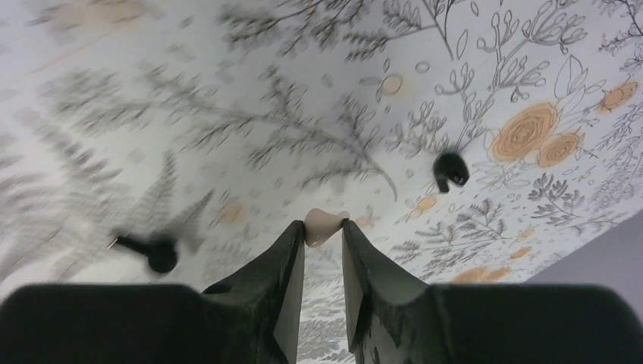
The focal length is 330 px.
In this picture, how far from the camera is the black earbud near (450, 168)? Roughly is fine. Looks like 17 cm.
